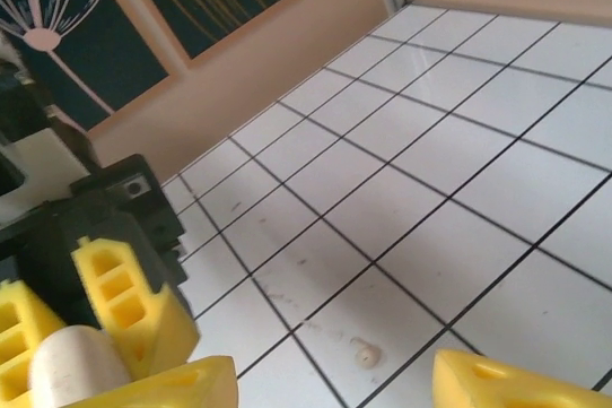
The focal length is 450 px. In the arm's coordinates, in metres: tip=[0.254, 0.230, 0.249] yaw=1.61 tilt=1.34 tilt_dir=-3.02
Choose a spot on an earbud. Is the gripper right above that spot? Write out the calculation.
Earbud: pixel (366, 355)
Spot straight below the gripper: below the image
Gap right in the image ≈ -0.055 m
Gap up in the image ≈ 0.145 m
Image right, in the arm's axes = (cos(yaw), sin(yaw)) = (cos(1.61), sin(1.61)) = (-0.039, 0.999)
Image up, in the arm's axes = (-sin(yaw), cos(yaw)) = (-0.999, -0.039)
Move = gap right * image right + gap up * image up = -0.055 * (-0.039, 0.999) + 0.145 * (-0.999, -0.039) = (-0.143, -0.061) m
New position = tip + move = (0.254, 0.230) + (-0.143, -0.061) = (0.111, 0.169) m
Distance to move = sqrt((-0.143)^2 + (-0.061)^2) = 0.155 m
Lined up (within 0.02 m)? 0.155 >= 0.02, so no
